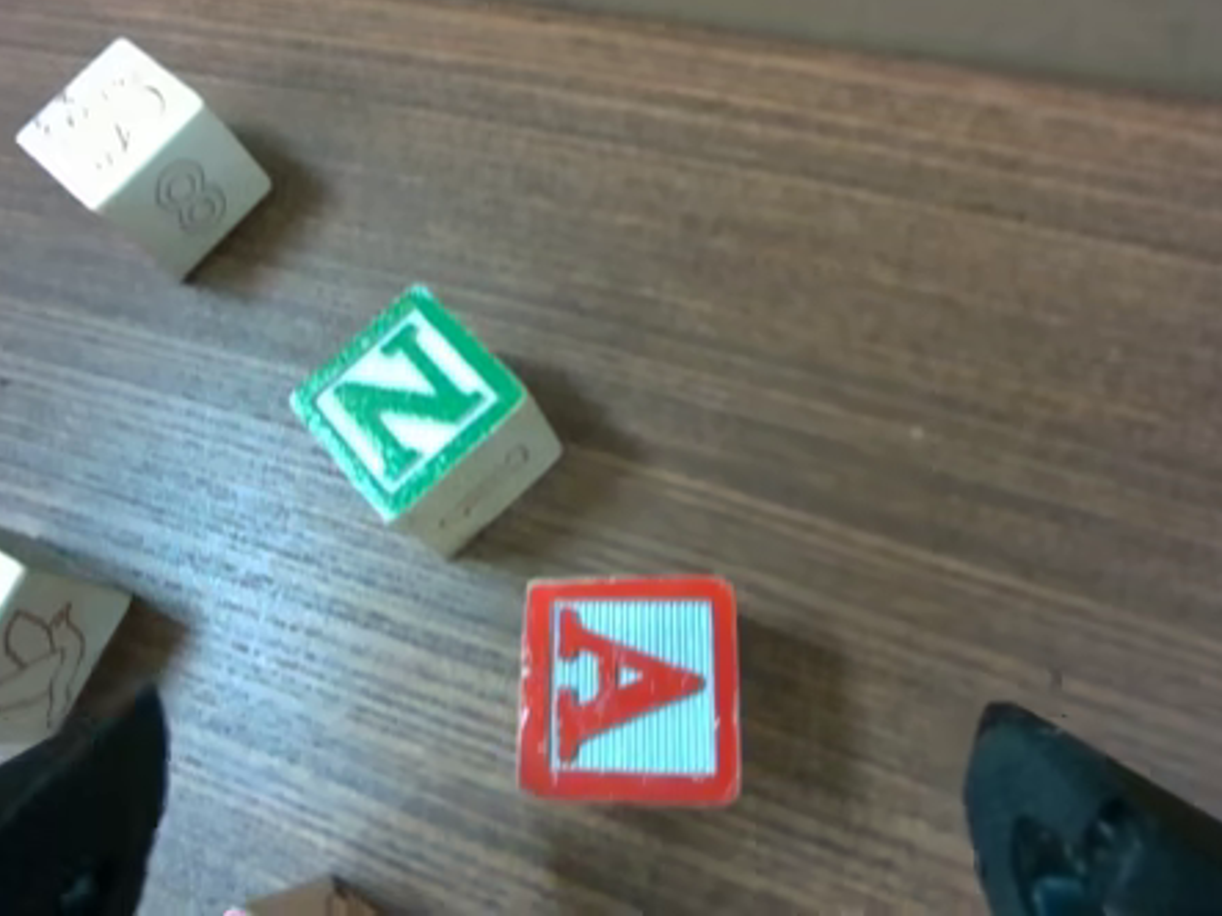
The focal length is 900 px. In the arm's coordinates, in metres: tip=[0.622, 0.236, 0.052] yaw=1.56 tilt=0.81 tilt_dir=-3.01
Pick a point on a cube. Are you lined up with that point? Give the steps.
Cube: at (633, 688)
Where the gripper would land if it went straight down: (596, 748)
Offset right in the image ≈ 0.005 m
Offset up in the image ≈ 0.007 m
Image right, in the arm's axes = (cos(yaw), sin(yaw)) = (cos(1.56), sin(1.56)) = (0.011, 1.000)
Image up, in the arm's axes = (-sin(yaw), cos(yaw)) = (-1.000, 0.011)
Move = offset right * image right + offset up * image up = 0.005 * (0.011, 1.000) + 0.007 * (-1.000, 0.011) = (-0.007, 0.005) m
Target = tip + move = (0.622, 0.236) + (-0.007, 0.005) = (0.615, 0.241) m
Distance to move = sqrt((-0.007)^2 + 0.005^2) = 0.009 m
Lined up (within 0.02 m)? 0.009 < 0.02, so yes
